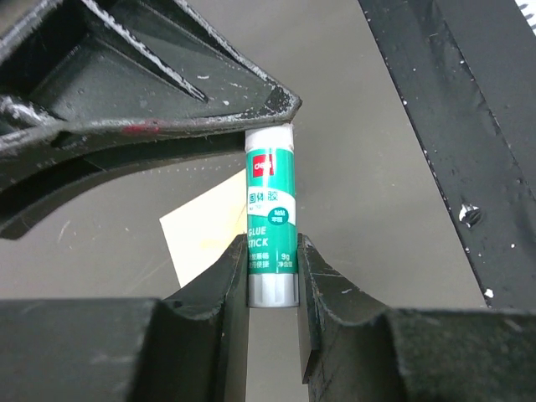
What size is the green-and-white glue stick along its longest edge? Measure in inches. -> 2.7 inches.
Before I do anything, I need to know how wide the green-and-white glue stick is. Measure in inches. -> My estimate is 0.7 inches.
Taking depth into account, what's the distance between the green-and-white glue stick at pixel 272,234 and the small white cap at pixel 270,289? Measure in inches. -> I get 0.8 inches.
